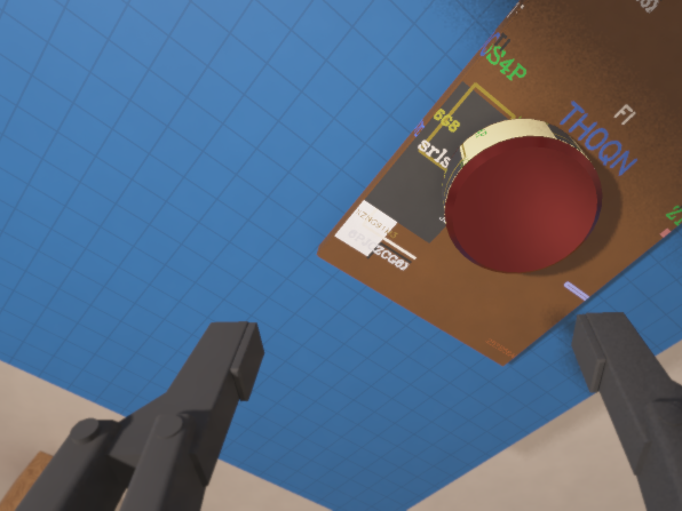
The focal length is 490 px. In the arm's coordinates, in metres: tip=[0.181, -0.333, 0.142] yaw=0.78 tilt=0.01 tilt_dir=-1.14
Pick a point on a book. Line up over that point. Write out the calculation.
Book: pixel (609, 94)
Spot straight below the gripper: (412, 100)
Gap right in the image ≈ 0.105 m
Gap up in the image ≈ 0.004 m
Image right, in the arm's axes = (cos(yaw), sin(yaw)) = (cos(0.78), sin(0.78)) = (0.711, 0.703)
Image up, in the arm's axes = (-sin(yaw), cos(yaw)) = (-0.703, 0.711)
Move = gap right × image right + gap up × image up = 0.105 × (0.711, 0.703) + 0.004 × (-0.703, 0.711) = (0.072, 0.077) m
Goal = tip + move = (0.181, -0.333) + (0.072, 0.077) = (0.253, -0.256) m
Distance to move = √(0.072² + 0.077²) = 0.105 m
Lined up before the move (within 0.02 m)? 0.105 ≥ 0.02, so no
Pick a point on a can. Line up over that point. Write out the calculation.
Can: pixel (520, 197)
Spot straight below the gripper: (412, 100)
Gap right in the image ≈ 0.055 m
Gap up in the image ≈ -0.039 m
Image right, in the arm's axes = (cos(yaw), sin(yaw)) = (cos(0.78), sin(0.78)) = (0.711, 0.703)
Image up, in the arm's axes = (-sin(yaw), cos(yaw)) = (-0.703, 0.711)
Move = gap right × image right + gap up × image up = 0.055 × (0.711, 0.703) + (-0.039) × (-0.703, 0.711) = (0.067, 0.011) m
Goal = tip + move = (0.181, -0.333) + (0.067, 0.011) = (0.248, -0.322) m
Distance to move = √(0.067² + 0.011²) = 0.068 m
Lined up before the move (within 0.02 m)? 0.068 ≥ 0.02, so no
